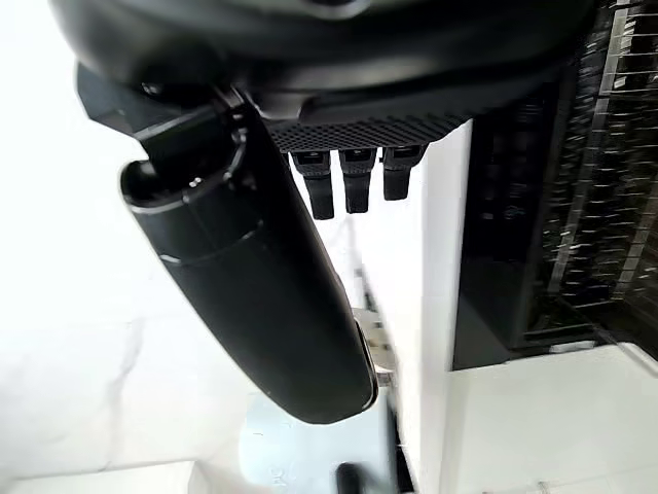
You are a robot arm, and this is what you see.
Which is closer: the spot at x=212, y=456, the spot at x=95, y=328?
spot at x=95, y=328

The spot at x=645, y=83 vs the spot at x=397, y=111: is the first one nearer the camera? Yes or no?
No.

the spot at x=391, y=108 or the spot at x=350, y=184 nearer to camera
spot at x=391, y=108

